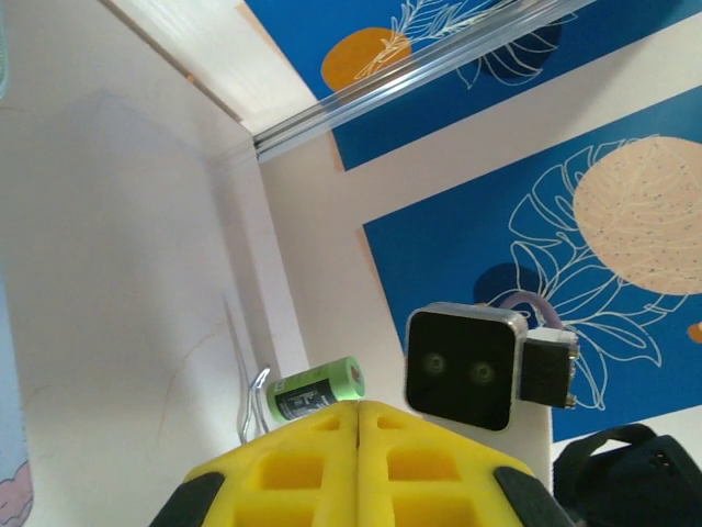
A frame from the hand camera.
pixel x=122, y=245 / pixel x=244, y=82 distance (centimetres): 44
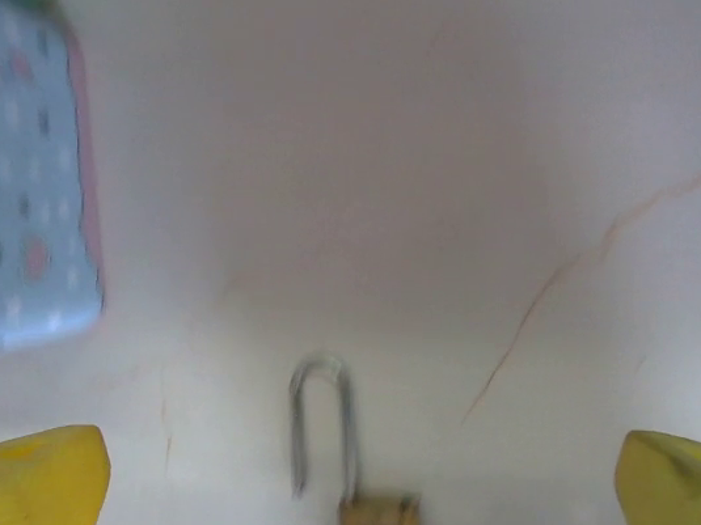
pixel x=72, y=435 / pixel x=460, y=308 distance (centimetres): 14
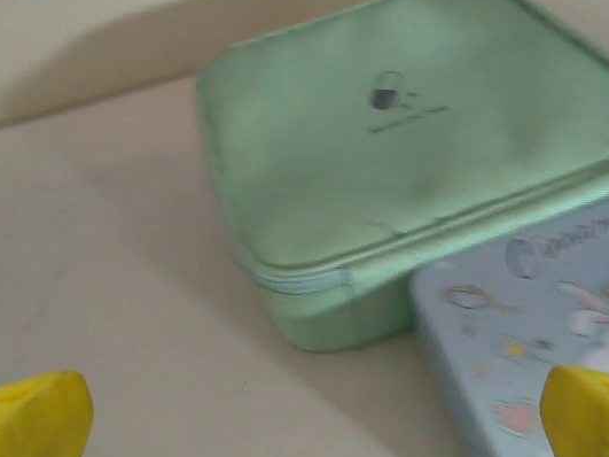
pixel x=546, y=456 / pixel x=30, y=44 distance (centimetres): 58
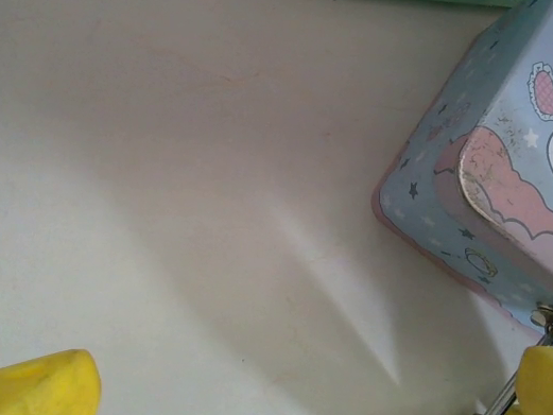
pixel x=433, y=277 / pixel x=114, y=280 distance (centimetres): 15
